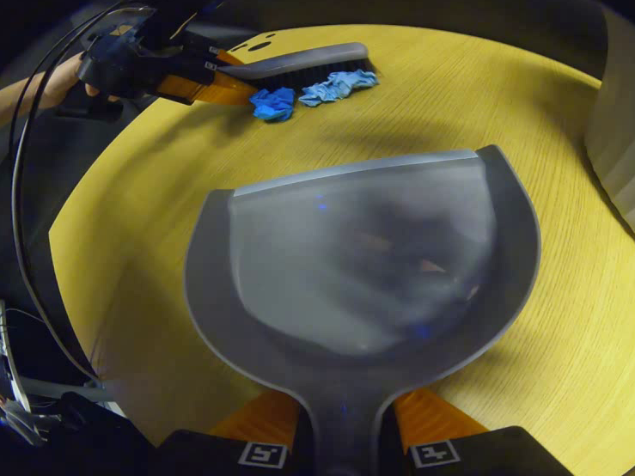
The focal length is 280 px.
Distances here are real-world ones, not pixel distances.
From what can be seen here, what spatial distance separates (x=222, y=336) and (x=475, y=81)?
36.0cm

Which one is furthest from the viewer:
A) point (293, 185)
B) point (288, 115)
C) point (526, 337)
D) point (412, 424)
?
point (288, 115)

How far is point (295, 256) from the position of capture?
0.569 feet

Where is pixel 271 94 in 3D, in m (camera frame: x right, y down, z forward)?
(-0.055, -0.181, 0.267)

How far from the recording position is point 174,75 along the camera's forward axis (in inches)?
7.71

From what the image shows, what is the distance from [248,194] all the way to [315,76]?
181 mm

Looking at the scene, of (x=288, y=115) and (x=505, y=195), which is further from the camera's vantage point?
(x=288, y=115)

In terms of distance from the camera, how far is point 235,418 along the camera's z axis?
82 mm

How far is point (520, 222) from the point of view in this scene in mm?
112

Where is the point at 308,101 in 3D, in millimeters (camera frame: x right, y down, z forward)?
(-13, -164, 260)

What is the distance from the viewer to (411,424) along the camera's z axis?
0.073 m

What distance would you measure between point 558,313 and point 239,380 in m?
0.214

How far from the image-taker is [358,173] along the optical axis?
0.179 m

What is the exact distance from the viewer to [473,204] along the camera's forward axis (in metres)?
0.148

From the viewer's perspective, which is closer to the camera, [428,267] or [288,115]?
[428,267]

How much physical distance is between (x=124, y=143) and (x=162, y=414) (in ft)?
1.751

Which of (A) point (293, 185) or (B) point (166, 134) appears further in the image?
(B) point (166, 134)

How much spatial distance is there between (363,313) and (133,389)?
0.238 meters

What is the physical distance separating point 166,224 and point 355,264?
20.5 centimetres

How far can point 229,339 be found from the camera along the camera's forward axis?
0.431ft

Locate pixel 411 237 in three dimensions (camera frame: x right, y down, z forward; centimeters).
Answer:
(5.5, -0.1, 15.6)

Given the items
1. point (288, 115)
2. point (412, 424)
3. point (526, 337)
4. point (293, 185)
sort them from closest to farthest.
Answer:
point (412, 424), point (526, 337), point (293, 185), point (288, 115)

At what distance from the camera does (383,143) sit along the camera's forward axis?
21.4 centimetres
